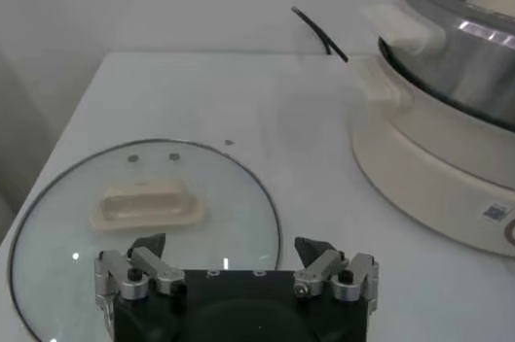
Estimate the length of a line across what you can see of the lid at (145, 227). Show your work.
Physical size ~ 28.6 cm
Opposite edges: (10, 286), (257, 180)
Apparent size = sqrt((257 - 10)**2 + (286 - 180)**2) = 269 px
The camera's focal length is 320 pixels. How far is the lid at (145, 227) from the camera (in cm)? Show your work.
Distance from the camera = focal length * physical size / apparent size = 320 * 28.6 / 269 = 34.0 cm
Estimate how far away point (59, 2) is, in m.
0.575
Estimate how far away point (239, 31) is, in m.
0.619
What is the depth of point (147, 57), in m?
0.626
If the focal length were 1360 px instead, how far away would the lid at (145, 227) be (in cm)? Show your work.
Distance from the camera = focal length * physical size / apparent size = 1360 * 28.6 / 269 = 144.6 cm
